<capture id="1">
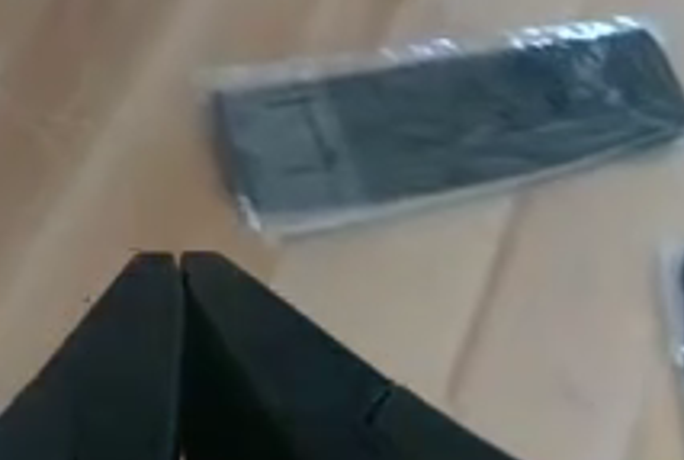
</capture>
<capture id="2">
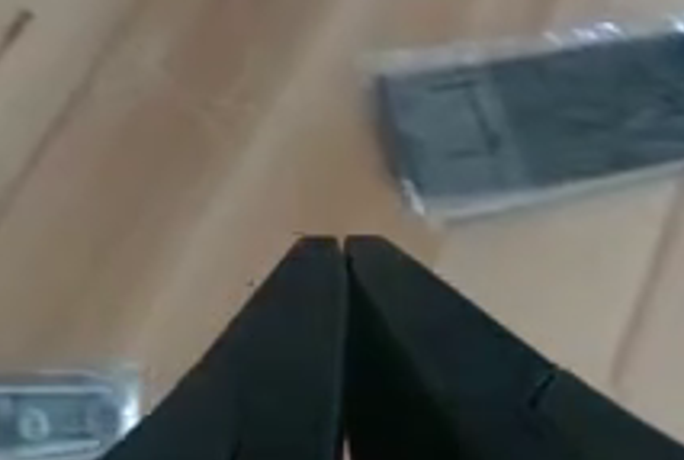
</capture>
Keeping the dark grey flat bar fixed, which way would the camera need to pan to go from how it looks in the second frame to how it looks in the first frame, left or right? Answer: Right
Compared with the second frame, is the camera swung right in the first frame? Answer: Yes
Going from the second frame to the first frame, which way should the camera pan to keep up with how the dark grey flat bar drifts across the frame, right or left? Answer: Left
